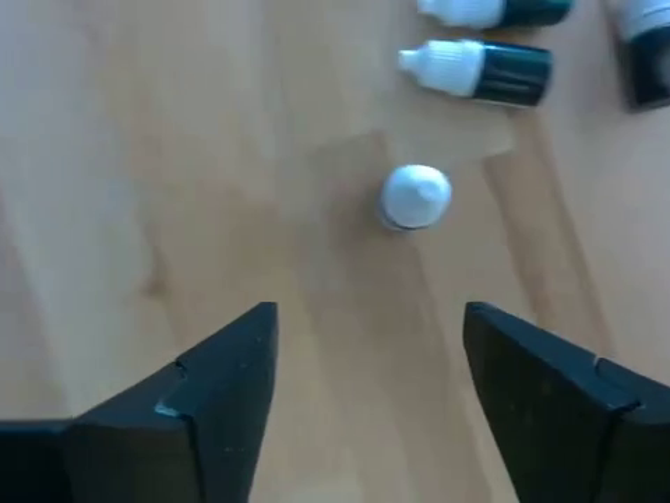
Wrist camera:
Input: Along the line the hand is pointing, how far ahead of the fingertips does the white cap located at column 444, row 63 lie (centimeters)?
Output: Roughly 6.0 centimeters ahead of the tips.
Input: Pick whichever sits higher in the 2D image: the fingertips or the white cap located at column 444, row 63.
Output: In the 2D image, the white cap located at column 444, row 63 appears higher than the fingertips.
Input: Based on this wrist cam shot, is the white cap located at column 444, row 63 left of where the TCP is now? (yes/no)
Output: No.
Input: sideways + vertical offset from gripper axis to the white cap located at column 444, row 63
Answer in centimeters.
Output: It's 2.3 centimeters to the right and 6.1 centimeters up.
